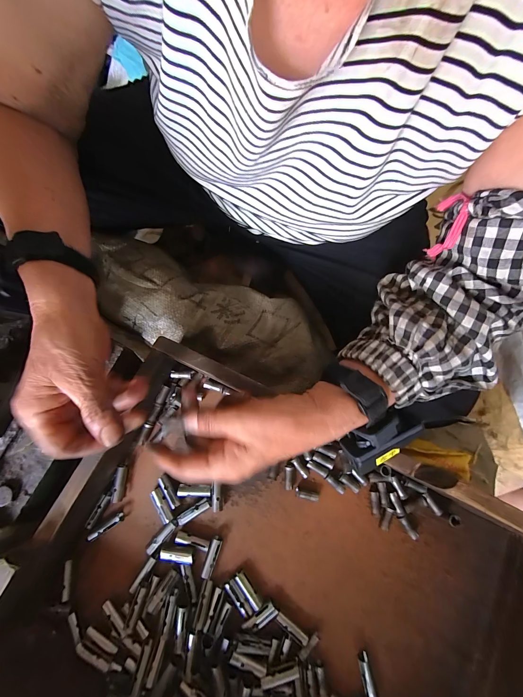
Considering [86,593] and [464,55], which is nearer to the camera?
[464,55]

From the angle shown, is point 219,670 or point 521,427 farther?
point 521,427

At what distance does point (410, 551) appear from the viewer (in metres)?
0.289

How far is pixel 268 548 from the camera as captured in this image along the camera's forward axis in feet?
0.953

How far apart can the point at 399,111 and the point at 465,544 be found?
0.417 meters

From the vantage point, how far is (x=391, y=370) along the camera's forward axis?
0.728 feet

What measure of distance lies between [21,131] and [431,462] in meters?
0.541

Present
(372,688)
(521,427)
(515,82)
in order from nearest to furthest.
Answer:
1. (515,82)
2. (372,688)
3. (521,427)

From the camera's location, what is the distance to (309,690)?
0.253m

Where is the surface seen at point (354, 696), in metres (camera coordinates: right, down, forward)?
(0.089, 0.333, 0.254)

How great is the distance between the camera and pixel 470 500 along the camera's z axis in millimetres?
224

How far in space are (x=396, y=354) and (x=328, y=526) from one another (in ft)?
0.688

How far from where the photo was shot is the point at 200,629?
10.22 inches

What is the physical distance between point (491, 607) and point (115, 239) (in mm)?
620

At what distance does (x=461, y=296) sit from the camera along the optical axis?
0.223m

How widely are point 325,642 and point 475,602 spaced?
0.163 m

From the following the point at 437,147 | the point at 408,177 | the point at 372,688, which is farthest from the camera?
the point at 372,688

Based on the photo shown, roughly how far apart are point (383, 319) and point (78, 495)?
345 mm

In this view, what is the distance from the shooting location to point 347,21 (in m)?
0.148

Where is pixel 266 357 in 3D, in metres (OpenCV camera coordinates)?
(0.007, 0.012, 0.351)

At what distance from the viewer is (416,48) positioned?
14.9 cm

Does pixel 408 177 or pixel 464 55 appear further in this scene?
pixel 408 177

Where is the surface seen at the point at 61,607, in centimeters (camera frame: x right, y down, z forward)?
(-20.3, 26.3, 26.9)
